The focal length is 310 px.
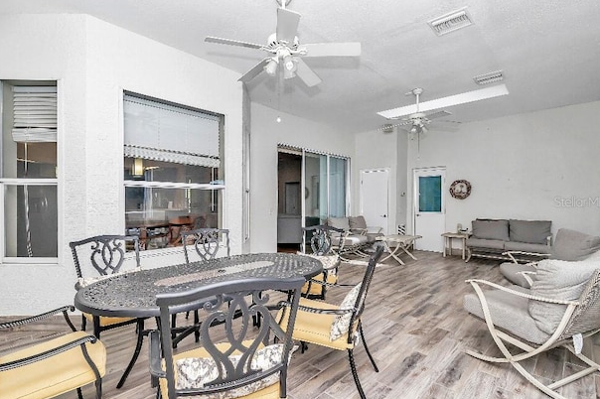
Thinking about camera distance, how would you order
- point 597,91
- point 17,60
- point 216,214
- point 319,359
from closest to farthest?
1. point 319,359
2. point 17,60
3. point 216,214
4. point 597,91

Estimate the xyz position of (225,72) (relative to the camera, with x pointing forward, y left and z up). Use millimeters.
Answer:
(4389, 1074, 1808)

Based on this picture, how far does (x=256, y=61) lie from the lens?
4.12m

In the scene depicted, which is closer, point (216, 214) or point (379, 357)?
point (379, 357)

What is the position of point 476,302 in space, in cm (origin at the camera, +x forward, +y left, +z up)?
(254, -144, -84)

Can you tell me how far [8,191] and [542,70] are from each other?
22.5ft

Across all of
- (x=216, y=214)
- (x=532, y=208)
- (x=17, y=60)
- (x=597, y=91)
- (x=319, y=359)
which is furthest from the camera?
(x=532, y=208)

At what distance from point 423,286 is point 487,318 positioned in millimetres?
2412

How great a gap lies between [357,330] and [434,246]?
21.1ft

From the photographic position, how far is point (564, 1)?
2858mm

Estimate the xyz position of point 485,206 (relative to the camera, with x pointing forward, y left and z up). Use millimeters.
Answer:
(7130, -4244, -173)

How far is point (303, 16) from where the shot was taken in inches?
120

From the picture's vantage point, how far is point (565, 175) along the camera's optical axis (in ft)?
20.4

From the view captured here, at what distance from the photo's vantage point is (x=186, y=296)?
997mm

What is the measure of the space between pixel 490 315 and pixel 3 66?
5132 mm

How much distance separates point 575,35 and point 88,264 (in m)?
5.82

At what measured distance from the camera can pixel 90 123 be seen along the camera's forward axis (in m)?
3.20

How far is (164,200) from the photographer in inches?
157

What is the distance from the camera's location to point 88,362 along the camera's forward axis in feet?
4.90

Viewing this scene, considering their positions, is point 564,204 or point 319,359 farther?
point 564,204

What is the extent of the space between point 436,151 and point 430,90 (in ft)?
9.84

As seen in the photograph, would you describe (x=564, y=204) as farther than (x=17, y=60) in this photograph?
Yes

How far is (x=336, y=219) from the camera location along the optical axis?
24.1ft
